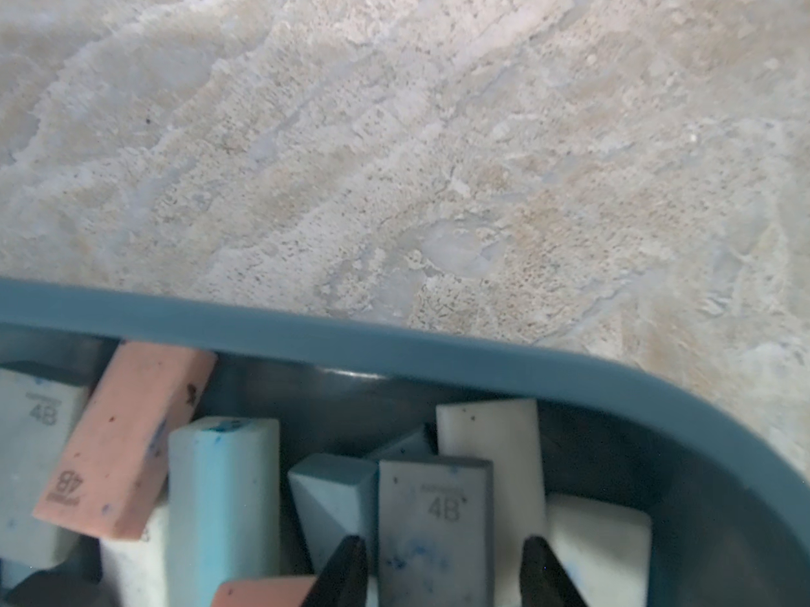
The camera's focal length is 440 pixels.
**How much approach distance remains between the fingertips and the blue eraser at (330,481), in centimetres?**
Around 1.0 centimetres

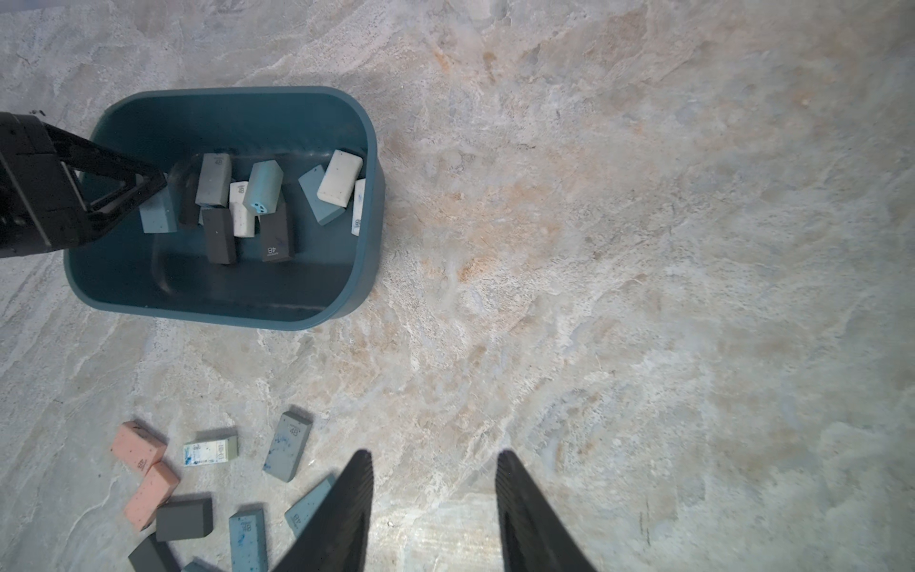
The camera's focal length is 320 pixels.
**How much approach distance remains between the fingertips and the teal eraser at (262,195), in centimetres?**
Around 20.1 centimetres

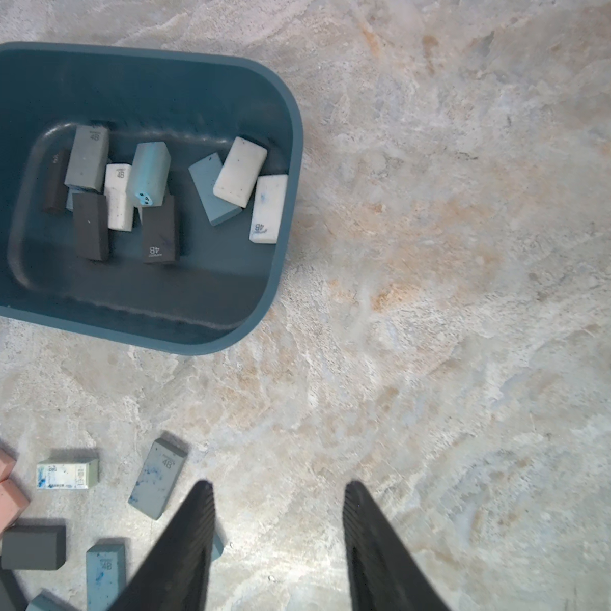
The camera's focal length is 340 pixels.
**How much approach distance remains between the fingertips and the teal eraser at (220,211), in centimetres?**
Around 18.7 centimetres

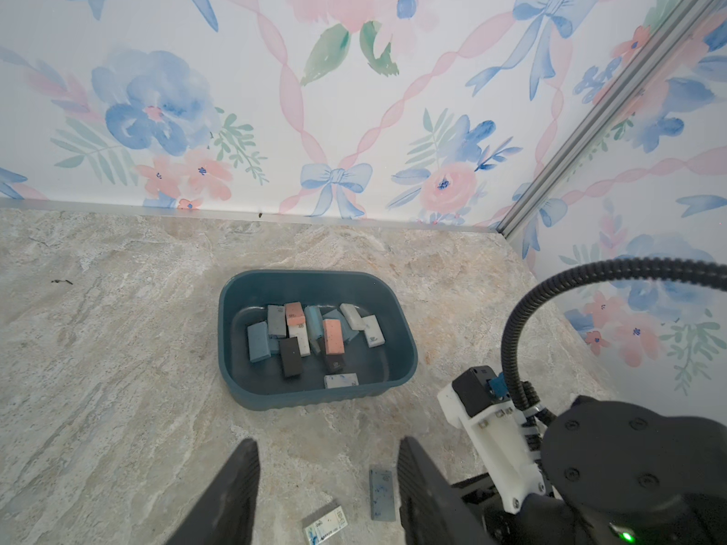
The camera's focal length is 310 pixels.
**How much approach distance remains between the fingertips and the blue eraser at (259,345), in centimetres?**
Around 24.3 centimetres

